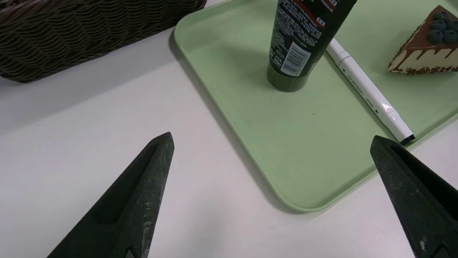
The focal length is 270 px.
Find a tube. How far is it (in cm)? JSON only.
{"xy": [309, 19], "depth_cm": 21.7}
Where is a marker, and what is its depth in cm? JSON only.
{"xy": [351, 69], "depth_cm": 29.8}
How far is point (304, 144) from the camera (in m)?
0.275
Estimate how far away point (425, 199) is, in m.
0.084
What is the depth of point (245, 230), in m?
0.239
